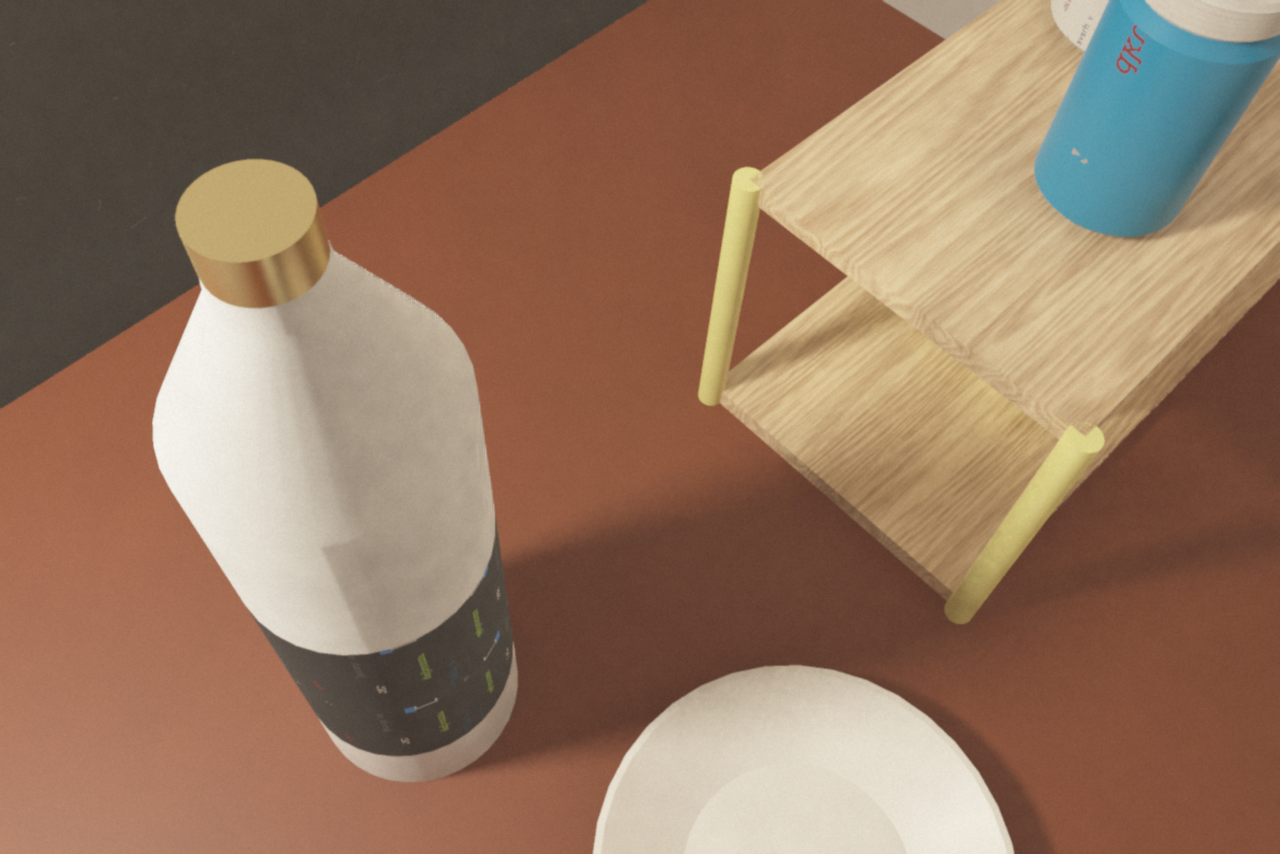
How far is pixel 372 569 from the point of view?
0.310 meters

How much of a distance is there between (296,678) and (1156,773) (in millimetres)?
372

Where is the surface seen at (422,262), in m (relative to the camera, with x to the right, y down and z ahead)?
(-0.123, -0.093, 0.639)

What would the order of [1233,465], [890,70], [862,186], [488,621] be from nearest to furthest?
1. [488,621]
2. [862,186]
3. [1233,465]
4. [890,70]

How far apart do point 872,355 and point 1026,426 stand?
0.087 m

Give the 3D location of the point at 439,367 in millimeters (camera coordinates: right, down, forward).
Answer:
(-54, -16, 302)

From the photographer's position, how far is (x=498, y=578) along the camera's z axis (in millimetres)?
402

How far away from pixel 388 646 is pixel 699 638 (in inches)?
8.07

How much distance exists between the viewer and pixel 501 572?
1.345 ft

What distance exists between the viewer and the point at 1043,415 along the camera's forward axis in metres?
0.415

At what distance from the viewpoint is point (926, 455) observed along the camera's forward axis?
575 mm

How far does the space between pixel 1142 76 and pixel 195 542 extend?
451mm

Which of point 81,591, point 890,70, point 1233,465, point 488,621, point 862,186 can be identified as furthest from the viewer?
point 890,70

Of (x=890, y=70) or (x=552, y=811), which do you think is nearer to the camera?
(x=552, y=811)

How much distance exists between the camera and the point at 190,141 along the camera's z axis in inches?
25.51

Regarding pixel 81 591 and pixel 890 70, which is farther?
pixel 890 70

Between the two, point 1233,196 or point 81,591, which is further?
point 81,591

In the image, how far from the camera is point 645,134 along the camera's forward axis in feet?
2.297

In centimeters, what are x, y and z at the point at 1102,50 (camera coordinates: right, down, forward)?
(16.5, -13.4, 40.4)

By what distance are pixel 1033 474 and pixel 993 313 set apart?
0.547 feet

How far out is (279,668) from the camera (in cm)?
51.2

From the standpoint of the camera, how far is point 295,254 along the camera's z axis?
24.5 centimetres

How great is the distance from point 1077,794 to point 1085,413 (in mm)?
191
